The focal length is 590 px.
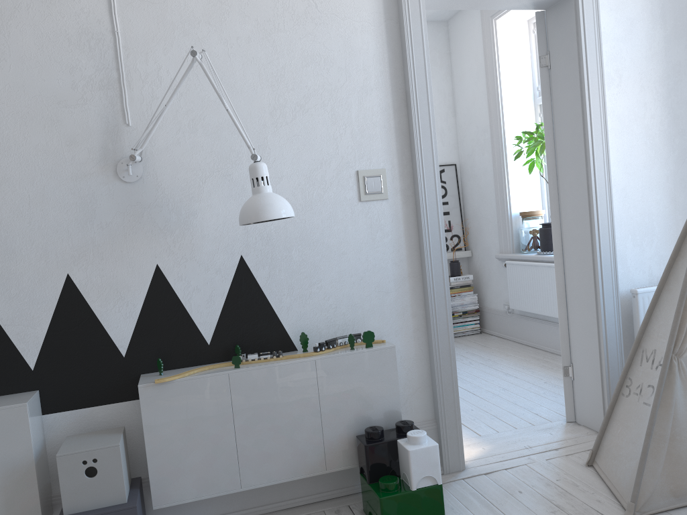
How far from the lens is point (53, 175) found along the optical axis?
7.09 ft

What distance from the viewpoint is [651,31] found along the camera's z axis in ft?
9.29

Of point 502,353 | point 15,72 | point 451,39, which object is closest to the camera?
point 15,72

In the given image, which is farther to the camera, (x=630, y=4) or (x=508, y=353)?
(x=508, y=353)

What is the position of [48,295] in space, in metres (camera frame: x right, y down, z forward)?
(-1.08, 0.12, 2.17)

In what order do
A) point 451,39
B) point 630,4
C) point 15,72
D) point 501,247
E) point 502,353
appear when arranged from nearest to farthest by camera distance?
point 15,72, point 630,4, point 502,353, point 501,247, point 451,39

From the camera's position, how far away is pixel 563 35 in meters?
2.78

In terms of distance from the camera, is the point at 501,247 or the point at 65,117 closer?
the point at 65,117

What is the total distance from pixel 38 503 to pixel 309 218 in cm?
140

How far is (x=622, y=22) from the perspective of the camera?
9.14 ft

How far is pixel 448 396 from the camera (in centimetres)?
256

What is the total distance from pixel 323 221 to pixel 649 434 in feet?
4.70

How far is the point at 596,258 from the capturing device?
2.75 m

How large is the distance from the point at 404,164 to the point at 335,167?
11.8 inches

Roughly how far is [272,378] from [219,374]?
0.65 feet

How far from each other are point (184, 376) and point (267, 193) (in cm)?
73

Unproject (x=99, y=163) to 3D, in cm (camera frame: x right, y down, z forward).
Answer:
(-90, -37, 220)

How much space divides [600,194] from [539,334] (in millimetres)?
2147

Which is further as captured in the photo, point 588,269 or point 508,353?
point 508,353

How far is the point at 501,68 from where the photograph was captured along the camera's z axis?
4.84m

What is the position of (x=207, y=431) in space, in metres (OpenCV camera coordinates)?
(-0.49, 0.62, 2.17)

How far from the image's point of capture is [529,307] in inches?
184

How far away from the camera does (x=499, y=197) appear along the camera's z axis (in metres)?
5.02
